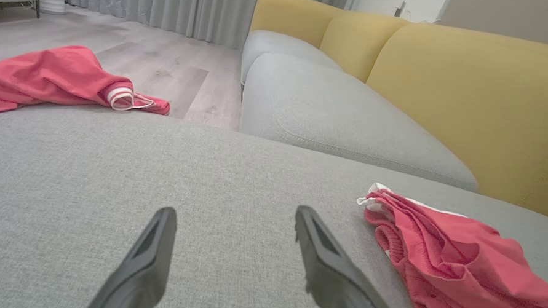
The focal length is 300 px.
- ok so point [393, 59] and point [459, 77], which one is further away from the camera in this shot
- Point [393, 59]
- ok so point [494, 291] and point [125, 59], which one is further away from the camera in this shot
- Point [125, 59]
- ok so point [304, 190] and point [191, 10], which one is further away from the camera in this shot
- Point [191, 10]
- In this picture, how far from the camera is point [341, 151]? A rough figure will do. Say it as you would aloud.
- Twenty-seven inches
